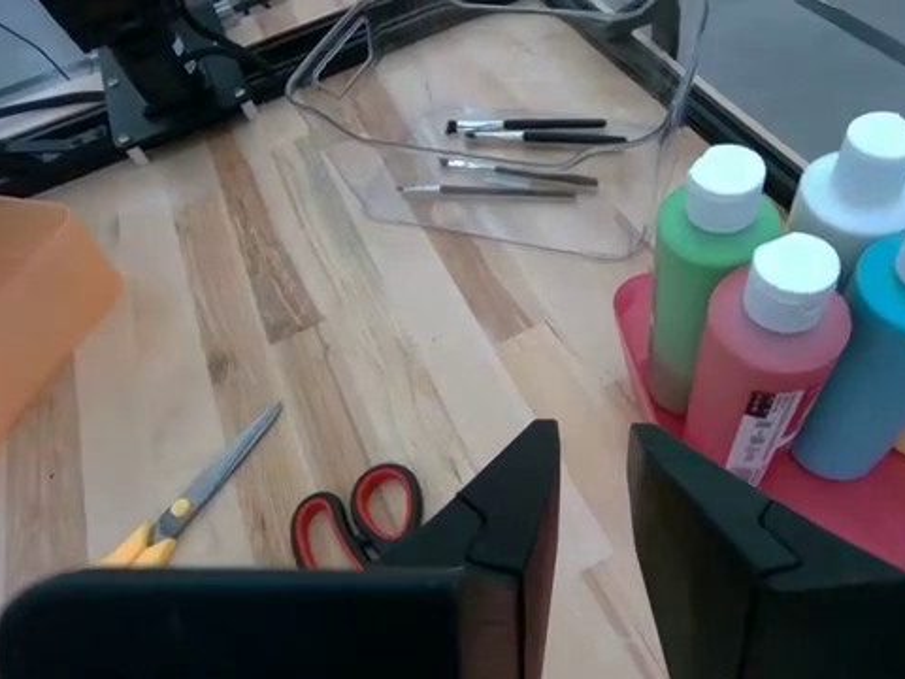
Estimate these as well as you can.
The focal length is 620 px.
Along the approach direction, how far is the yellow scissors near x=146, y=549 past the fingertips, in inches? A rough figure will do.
7
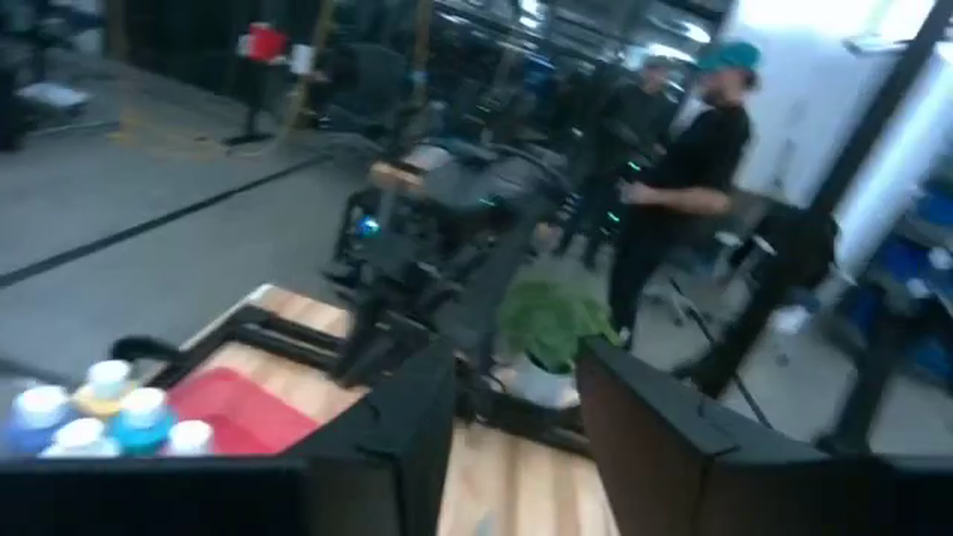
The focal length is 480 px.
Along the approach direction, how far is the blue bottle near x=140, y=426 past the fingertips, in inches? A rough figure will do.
10
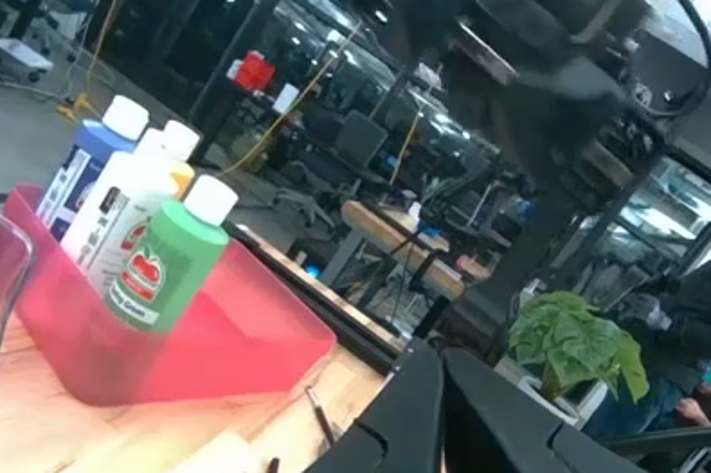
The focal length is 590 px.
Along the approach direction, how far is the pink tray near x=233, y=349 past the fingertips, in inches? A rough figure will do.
12
